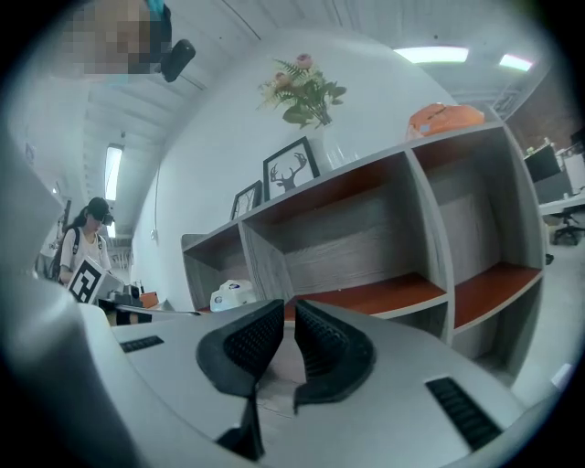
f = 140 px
I'd like the distance from the camera to the spot at (319, 296).
Answer: 30.1 cm
Is the spot at (324, 124) in front of the spot at (281, 175), as seen from the camera? (Y/N)
Answer: Y
Camera distance of the spot at (307, 167)?
Answer: 31.5 cm
